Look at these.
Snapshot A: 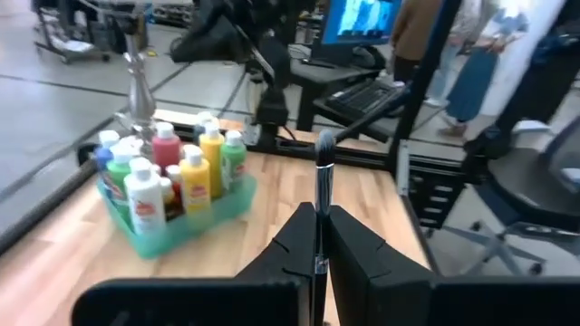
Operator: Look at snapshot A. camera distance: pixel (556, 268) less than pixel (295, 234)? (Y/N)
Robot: N
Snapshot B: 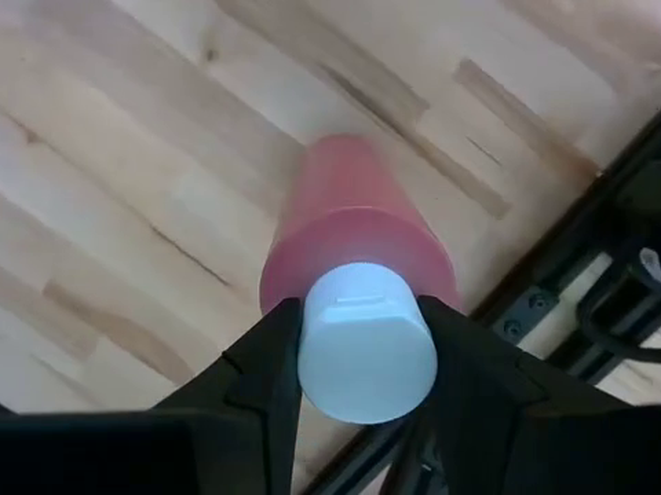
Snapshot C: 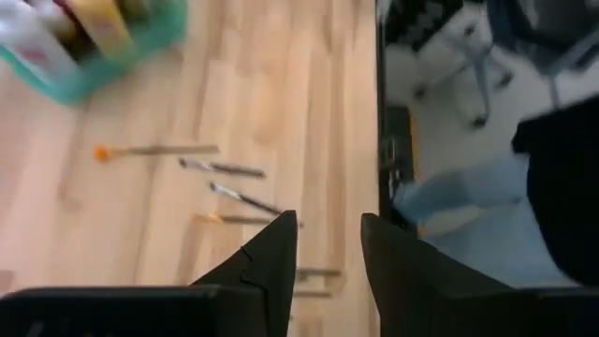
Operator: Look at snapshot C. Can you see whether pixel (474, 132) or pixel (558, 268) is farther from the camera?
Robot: pixel (474, 132)
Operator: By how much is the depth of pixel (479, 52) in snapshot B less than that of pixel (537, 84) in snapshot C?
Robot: 1.781 metres
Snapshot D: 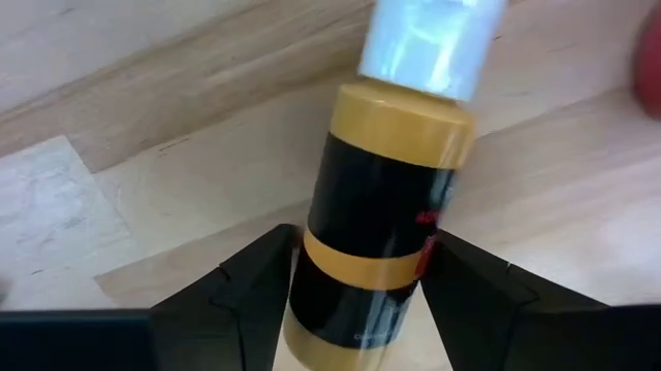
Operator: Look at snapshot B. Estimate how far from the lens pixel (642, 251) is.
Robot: 0.213 metres
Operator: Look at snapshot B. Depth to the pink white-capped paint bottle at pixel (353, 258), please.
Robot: 0.109 metres
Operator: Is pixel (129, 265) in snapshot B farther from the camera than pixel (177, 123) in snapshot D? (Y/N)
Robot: Y
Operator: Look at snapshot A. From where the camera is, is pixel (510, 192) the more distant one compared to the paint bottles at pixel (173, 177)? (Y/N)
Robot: Y
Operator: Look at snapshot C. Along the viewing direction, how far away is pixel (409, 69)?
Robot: 1.754 metres
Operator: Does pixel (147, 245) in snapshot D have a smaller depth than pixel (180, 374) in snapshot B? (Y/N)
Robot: Y
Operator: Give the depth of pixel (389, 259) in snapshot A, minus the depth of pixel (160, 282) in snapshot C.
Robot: -0.355 metres
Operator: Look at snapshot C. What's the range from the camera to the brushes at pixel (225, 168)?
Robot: 0.487 metres
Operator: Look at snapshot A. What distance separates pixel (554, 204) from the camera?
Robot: 1.236 metres
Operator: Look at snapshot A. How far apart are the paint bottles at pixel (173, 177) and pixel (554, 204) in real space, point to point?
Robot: 1.511 metres
